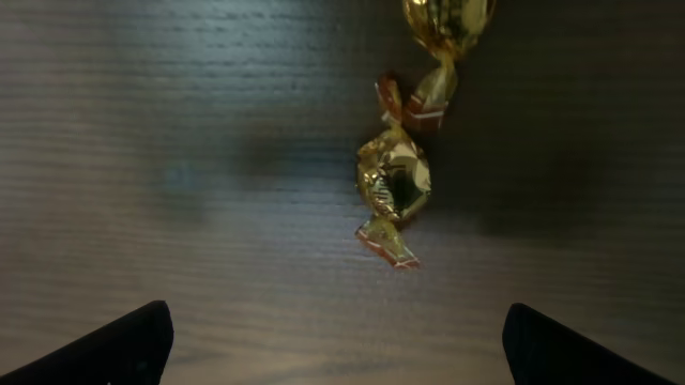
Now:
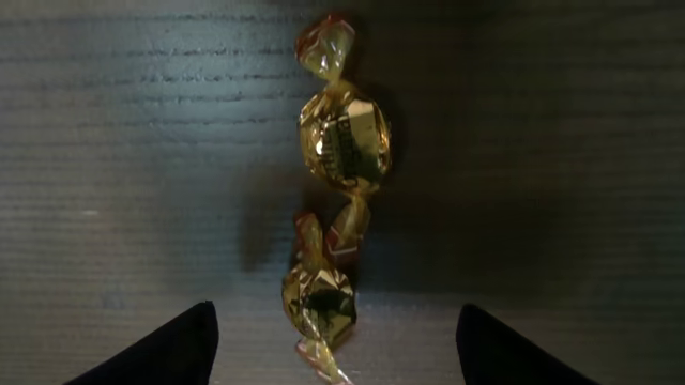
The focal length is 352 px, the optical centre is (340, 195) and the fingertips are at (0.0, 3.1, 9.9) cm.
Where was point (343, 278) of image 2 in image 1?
[420, 151]
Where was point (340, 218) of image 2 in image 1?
[425, 84]
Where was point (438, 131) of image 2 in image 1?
out of view
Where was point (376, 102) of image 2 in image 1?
out of view
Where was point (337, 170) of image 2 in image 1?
[441, 13]
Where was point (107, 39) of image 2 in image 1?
out of view
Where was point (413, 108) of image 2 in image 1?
out of view
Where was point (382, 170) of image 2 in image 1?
[484, 21]
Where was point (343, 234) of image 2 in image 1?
[430, 97]
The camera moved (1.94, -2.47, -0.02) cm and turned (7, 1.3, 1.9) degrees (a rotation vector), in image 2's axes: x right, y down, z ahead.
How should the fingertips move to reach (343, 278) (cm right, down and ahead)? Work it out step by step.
Match in image 1: (420, 151)
Lens distortion: small
With the camera's turn undone = (420, 151) rotated by (-7, -1.3, -1.9) degrees = (410, 192)
Shift in y = 192 - 278 = -86 px
Pixels from centre = 192 - 195 = -3 px
Depth = (focal length · move down - pixels from centre · move ahead) / shift = (352 · (-2.47) - (-3) · (-0.02)) / (-86) = (-869.44 - 0.06) / (-86) = -869.5 / (-86) = 10.1 cm
Right of the camera = (x - centre x) · depth / focal length = (343 - 340) · 10.1 / 352 = 0.1 cm
Down from the camera = (y - centre y) · depth / focal length = (278 - 195) · 10.1 / 352 = 2.4 cm
Offset = (right, down, depth) - fingertips = (0.1, 2.4, 10.1) - (0.0, 3.1, 9.9) = (0.1, -0.7, 0.2) cm
Would closing now pinch that exact spot? yes
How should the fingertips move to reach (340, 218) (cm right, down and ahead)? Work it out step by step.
Match in image 1: (425, 84)
Lens distortion: small
With the camera's turn undone = (425, 84) rotated by (-7, -1.3, -1.9) degrees = (411, 128)
Shift in y = 128 - 218 = -90 px
Pixels from centre = 128 - 195 = -67 px
Depth = (focal length · move down - pixels from centre · move ahead) / shift = (352 · (-2.47) - (-67) · (-0.02)) / (-90) = (-869.44 - 1.34) / (-90) = -870.78 / (-90) = 9.7 cm
Right of the camera = (x - centre x) · depth / focal length = (340 - 340) · 9.7 / 352 = 0.0 cm
Down from the camera = (y - centre y) · depth / focal length = (218 - 195) · 9.7 / 352 = 0.6 cm
Offset = (right, down, depth) - fingertips = (0.0, 0.6, 9.7) - (0.0, 3.1, 9.9) = (0.0, -2.5, -0.2) cm
Would closing now pinch that exact spot? no
